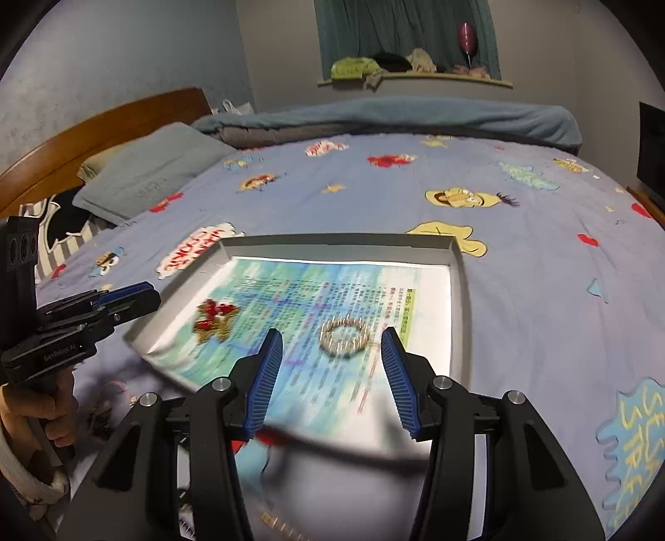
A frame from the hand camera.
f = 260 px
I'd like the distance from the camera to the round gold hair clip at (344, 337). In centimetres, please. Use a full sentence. In this image, the depth of the round gold hair clip at (344, 337) is roughly 20.1 centimetres.
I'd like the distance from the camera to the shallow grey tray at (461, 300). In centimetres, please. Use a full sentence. In this image, the depth of the shallow grey tray at (461, 300) is roughly 17.0 centimetres.
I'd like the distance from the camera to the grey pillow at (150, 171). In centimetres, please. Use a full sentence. In this image, the depth of the grey pillow at (150, 171) is roughly 73.8 centimetres.
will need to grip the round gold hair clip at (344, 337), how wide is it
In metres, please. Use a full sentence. The width across the round gold hair clip at (344, 337) works out to 0.042 metres.
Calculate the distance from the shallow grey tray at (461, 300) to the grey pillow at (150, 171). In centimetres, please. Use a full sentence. The distance separating the shallow grey tray at (461, 300) and the grey pillow at (150, 171) is roughly 104.1 centimetres.
